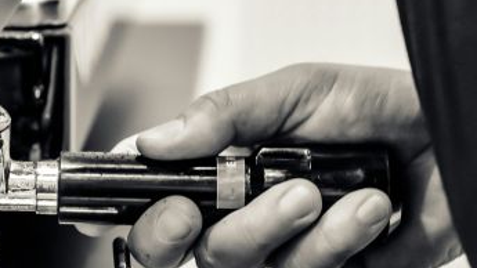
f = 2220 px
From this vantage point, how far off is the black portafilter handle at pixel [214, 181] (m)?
~0.805 m
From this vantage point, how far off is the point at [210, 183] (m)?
~0.805 m
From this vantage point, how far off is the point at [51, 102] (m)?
~0.894 m
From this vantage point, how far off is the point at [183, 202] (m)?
~0.809 m
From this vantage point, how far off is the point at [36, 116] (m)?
~0.892 m
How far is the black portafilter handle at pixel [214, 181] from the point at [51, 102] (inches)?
~4.4 in
